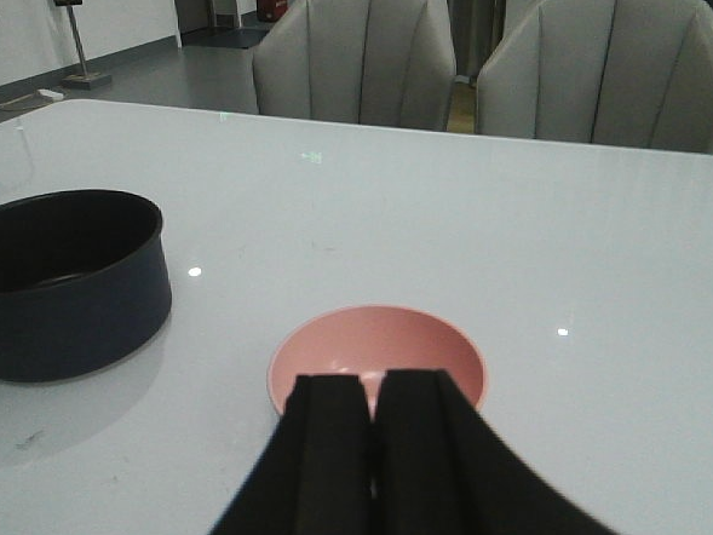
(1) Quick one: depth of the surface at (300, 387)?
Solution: 107 mm
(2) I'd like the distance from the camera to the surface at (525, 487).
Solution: 78 mm
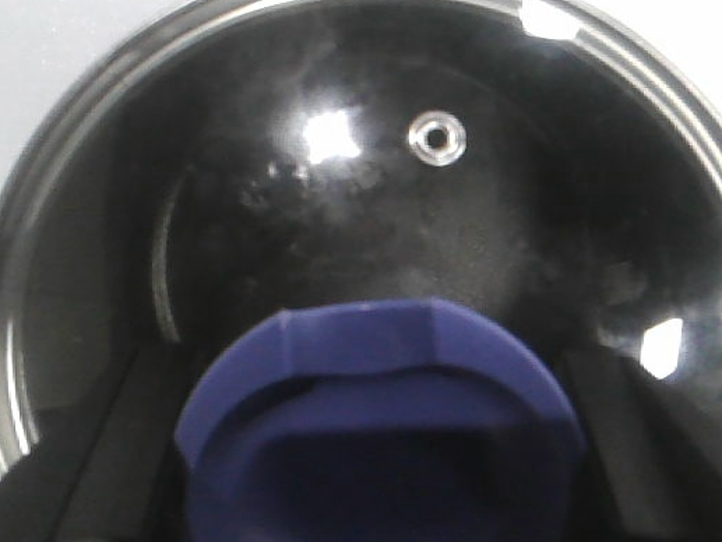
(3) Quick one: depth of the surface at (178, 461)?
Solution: 93 mm
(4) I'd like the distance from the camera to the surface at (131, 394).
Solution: 94 mm
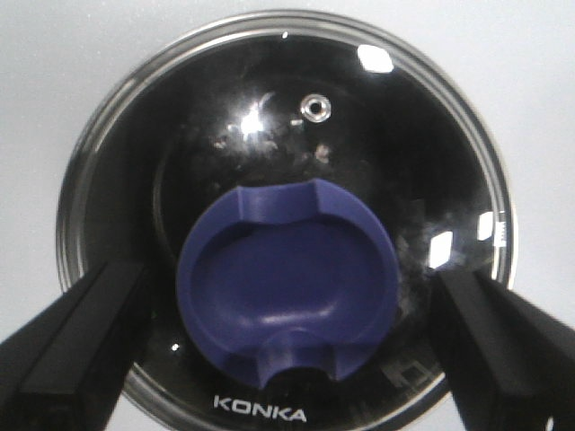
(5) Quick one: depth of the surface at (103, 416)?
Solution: 81 mm
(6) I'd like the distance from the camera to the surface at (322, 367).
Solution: 121 mm
